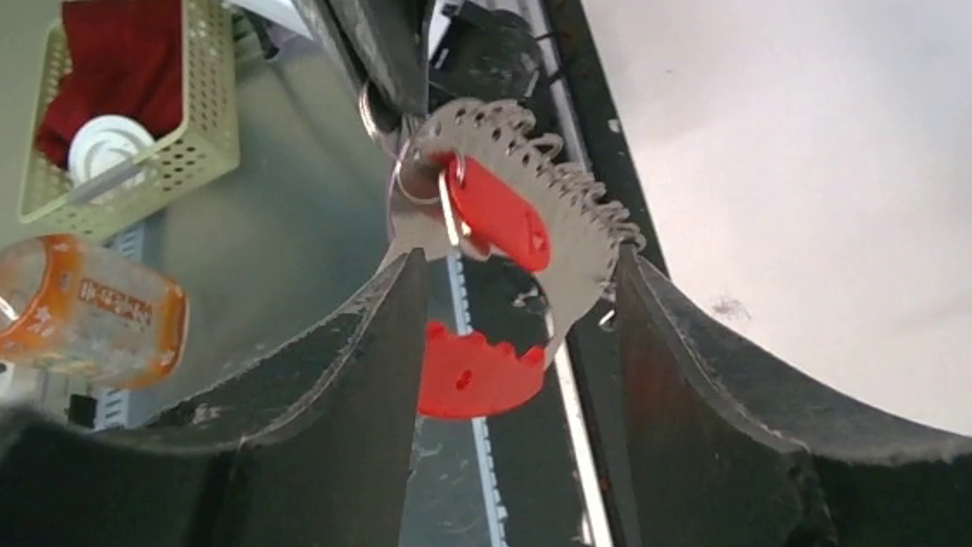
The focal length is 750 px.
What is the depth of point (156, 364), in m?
0.64
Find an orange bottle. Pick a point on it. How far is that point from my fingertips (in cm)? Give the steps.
Where the fingertips would meet: pixel (518, 268), depth ~ 14.9 cm
Orange bottle: pixel (73, 307), depth ~ 56.6 cm
Ahead = object depth - fingertip depth = 56.6 - 14.9 = 41.7 cm
Right of the fingertips ~ -34.5 cm
Down from the fingertips ~ 7.7 cm
Distance = sqrt(ahead**2 + right**2 + down**2) = sqrt(41.7**2 + (-34.5)**2 + 7.7**2) = 54.7 cm
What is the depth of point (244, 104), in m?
0.79
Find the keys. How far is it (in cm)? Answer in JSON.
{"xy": [547, 201], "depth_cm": 21.9}
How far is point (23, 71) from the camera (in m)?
1.06
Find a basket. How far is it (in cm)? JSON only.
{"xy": [134, 97], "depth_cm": 78.5}
